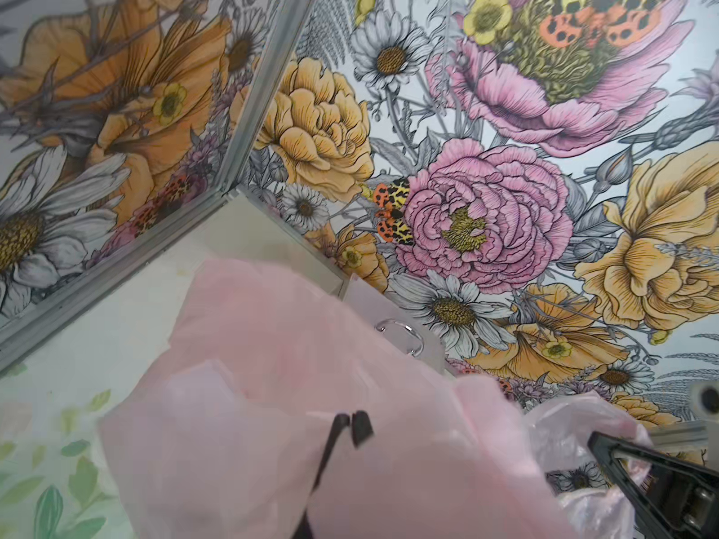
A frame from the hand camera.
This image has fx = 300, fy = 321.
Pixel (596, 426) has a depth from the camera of 29 cm.
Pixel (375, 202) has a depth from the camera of 67 cm.
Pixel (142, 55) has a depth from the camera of 32 cm.
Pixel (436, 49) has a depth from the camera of 48 cm.
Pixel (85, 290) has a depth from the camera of 45 cm.
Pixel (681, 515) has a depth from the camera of 25 cm.
